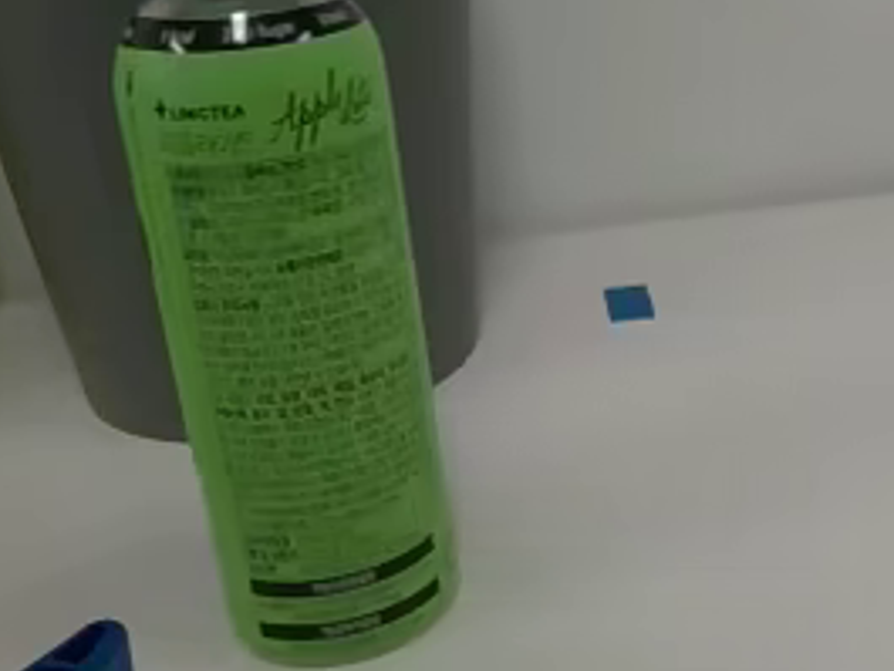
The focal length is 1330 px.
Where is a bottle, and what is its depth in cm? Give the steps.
Pixel: (258, 136)
Edges: (154, 263), (406, 221)
Size in the image = √((406 − 154)² + (263 − 221)²) = 255 px
Physical size ≈ 6.0 cm
Depth = focal length × physical size / size in the image = 1330 × 6.0 / 255 = 31.3 cm
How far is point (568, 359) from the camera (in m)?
0.515
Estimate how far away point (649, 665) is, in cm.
33.7
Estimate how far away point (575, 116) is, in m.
0.636
